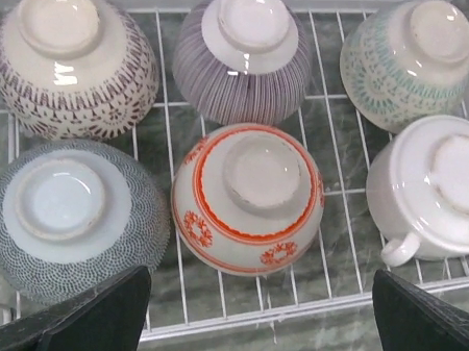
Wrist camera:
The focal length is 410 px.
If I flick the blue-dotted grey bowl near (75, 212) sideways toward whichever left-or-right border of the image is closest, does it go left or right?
left
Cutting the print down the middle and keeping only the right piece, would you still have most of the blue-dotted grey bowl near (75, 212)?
no
